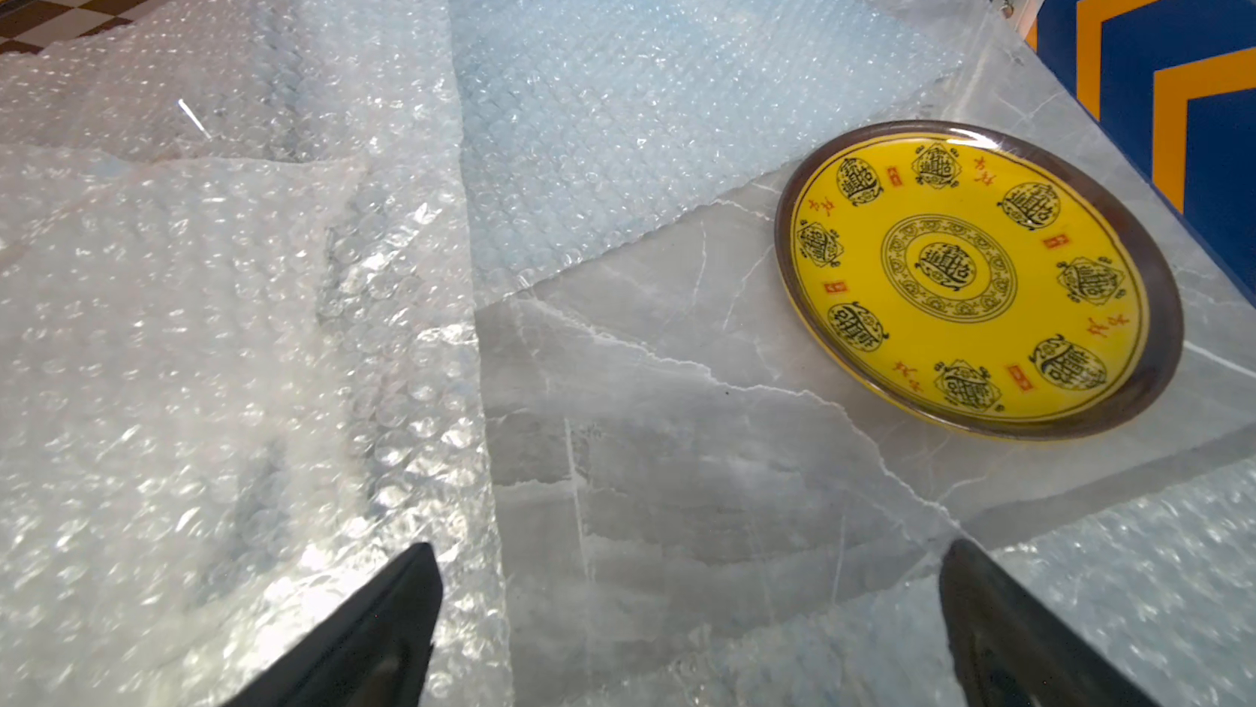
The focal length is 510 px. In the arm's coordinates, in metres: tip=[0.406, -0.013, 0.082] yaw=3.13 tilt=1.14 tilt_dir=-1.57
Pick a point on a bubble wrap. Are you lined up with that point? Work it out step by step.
Bubble wrap: pixel (217, 309)
Going straight down, the gripper lands at: (698, 623)
Gap right in the image ≈ -0.157 m
Gap up in the image ≈ 0.075 m
Image right, in the arm's axes = (cos(yaw), sin(yaw)) = (cos(3.13), sin(3.13)) = (-1.000, 0.012)
Image up, in the arm's axes = (-sin(yaw), cos(yaw)) = (-0.012, -1.000)
Move = gap right * image right + gap up * image up = -0.157 * (-1.000, 0.012) + 0.075 * (-0.012, -1.000) = (0.156, -0.077) m
Target = tip + move = (0.406, -0.013) + (0.156, -0.077) = (0.562, -0.090) m
Distance to move = sqrt(0.156^2 + (-0.077)^2) = 0.174 m
Lined up (within 0.02 m)? 0.174 >= 0.02, so no
